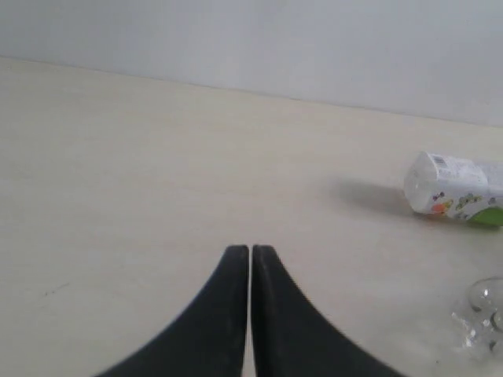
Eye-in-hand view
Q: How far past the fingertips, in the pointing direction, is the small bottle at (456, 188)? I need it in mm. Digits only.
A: 296
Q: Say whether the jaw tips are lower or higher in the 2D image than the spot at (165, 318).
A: higher
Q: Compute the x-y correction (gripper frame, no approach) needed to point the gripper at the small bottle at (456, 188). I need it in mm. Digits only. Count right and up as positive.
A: [226, -97]
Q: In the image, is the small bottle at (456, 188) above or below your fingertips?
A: above
